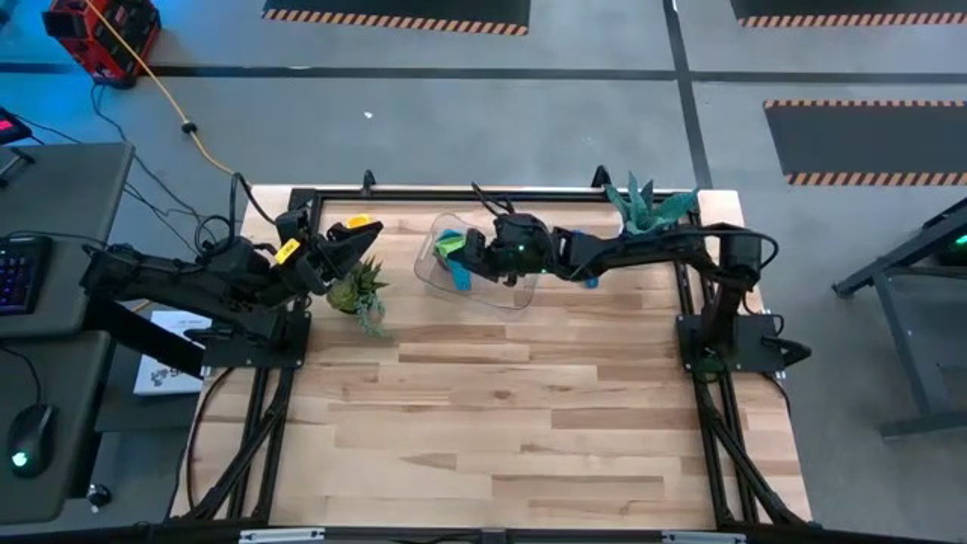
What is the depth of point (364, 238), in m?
0.665
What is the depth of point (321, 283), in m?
0.620
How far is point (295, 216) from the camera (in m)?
0.662
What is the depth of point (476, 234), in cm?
84.5
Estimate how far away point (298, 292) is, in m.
0.706
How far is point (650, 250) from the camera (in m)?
0.729
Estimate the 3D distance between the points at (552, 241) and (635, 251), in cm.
14.3
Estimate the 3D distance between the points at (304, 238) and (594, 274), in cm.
46.3
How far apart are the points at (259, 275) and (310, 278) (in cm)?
9.9
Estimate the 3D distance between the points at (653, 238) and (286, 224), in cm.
53.6
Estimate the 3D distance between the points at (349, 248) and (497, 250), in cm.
30.9
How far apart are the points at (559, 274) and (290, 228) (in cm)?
42.7
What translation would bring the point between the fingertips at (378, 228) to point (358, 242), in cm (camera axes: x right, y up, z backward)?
-2.1, -2.1, 2.7
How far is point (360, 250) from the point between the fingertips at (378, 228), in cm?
4.4
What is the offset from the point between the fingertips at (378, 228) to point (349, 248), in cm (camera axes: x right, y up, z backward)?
-3.4, -2.9, 2.7
